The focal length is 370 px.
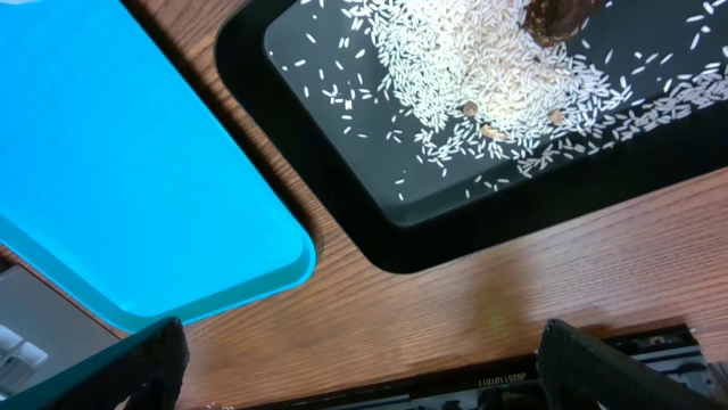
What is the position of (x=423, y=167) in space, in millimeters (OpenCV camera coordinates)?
(43, -24, 249)

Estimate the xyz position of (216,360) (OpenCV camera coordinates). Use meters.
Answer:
(-0.179, 0.195, 0.456)

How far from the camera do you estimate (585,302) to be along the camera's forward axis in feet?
0.972

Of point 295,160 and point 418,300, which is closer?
point 295,160

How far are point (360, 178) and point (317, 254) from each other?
90 millimetres

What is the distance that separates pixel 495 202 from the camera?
24.9cm

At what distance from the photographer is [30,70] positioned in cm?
26.0

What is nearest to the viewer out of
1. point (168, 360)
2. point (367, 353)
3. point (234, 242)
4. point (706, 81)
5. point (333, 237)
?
point (168, 360)

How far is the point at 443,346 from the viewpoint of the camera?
0.362 m

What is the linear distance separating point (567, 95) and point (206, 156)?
0.243 meters

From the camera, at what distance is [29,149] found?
30.4cm

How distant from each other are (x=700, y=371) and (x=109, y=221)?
515 millimetres

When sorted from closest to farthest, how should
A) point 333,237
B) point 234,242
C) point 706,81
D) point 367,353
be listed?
point 706,81
point 333,237
point 234,242
point 367,353

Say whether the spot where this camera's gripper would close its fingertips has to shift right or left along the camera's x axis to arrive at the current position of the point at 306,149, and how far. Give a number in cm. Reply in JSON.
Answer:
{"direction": "left", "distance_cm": 3.4}

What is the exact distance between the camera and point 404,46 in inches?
8.10

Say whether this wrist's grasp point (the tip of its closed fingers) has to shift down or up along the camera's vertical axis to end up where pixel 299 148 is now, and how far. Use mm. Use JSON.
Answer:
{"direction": "up", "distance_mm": 68}

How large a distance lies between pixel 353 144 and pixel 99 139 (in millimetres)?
202

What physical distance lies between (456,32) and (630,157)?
124 millimetres

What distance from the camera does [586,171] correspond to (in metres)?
0.222

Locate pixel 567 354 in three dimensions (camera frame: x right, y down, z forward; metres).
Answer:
(0.046, 0.034, 0.082)

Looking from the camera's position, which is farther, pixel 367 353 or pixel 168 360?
pixel 367 353

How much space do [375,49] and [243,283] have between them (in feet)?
0.814

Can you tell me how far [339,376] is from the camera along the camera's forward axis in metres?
0.428

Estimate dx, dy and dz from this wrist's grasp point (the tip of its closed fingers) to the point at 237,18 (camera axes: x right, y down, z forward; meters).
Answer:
(-0.060, -0.125, 0.085)

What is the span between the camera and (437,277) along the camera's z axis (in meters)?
0.308

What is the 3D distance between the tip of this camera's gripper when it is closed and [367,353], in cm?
32.1

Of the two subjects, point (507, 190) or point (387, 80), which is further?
point (507, 190)
